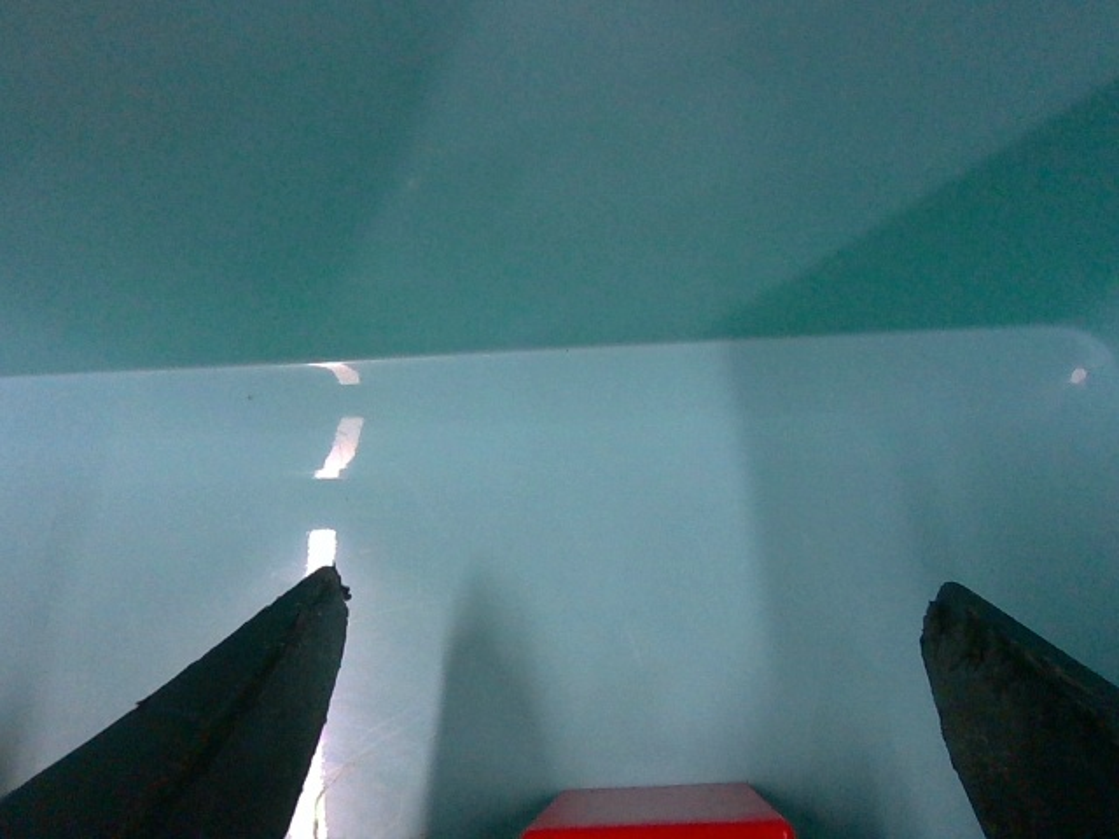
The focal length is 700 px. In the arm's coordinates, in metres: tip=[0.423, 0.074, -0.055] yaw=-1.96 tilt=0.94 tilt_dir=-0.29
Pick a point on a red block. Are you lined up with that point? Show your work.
Red block: at (654, 808)
Going straight down, the gripper lands at: (639, 616)
Error right in the image ≈ 0.003 m
Error up in the image ≈ -0.028 m
Image right, in the arm's axes = (cos(yaw), sin(yaw)) = (cos(-1.96), sin(-1.96)) = (-0.379, -0.925)
Image up, in the arm's axes = (-sin(yaw), cos(yaw)) = (0.925, -0.379)
Move = error right × image right + error up × image up = 0.003 × (-0.379, -0.925) + (-0.028) × (0.925, -0.379) = (-0.027, 0.008) m
Target = tip + move = (0.423, 0.074) + (-0.027, 0.008) = (0.396, 0.082) m
Length of the move = √((-0.027)² + 0.008²) = 0.028 m
Lined up (within 0.02 m)? 0.028 ≥ 0.02, so no
